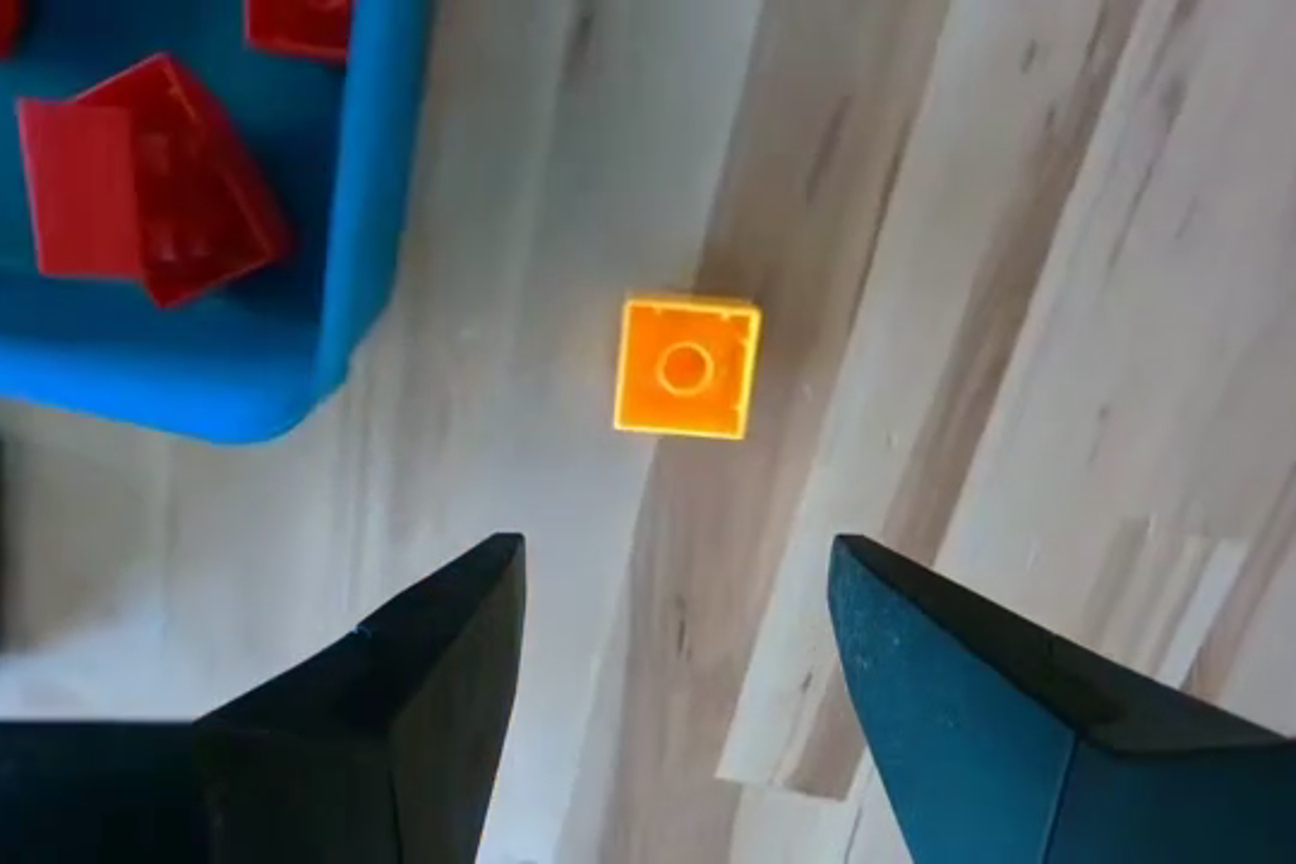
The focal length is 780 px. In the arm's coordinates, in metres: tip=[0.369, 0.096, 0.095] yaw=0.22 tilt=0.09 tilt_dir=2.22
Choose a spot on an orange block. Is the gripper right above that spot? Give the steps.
Orange block: at (685, 368)
Going straight down, the gripper lands at: (674, 421)
Offset right in the image ≈ 0.002 m
Offset up in the image ≈ 0.013 m
Image right, in the arm's axes = (cos(yaw), sin(yaw)) = (cos(0.22), sin(0.22)) = (0.976, 0.218)
Image up, in the arm's axes = (-sin(yaw), cos(yaw)) = (-0.218, 0.976)
Move = offset right * image right + offset up * image up = 0.002 * (0.976, 0.218) + 0.013 * (-0.218, 0.976) = (-0.001, 0.013) m
Goal = tip + move = (0.369, 0.096) + (-0.001, 0.013) = (0.368, 0.109) m
Length of the move = sqrt((-0.001)^2 + 0.013^2) = 0.013 m
Lined up (within 0.02 m)? 0.013 < 0.02, so yes
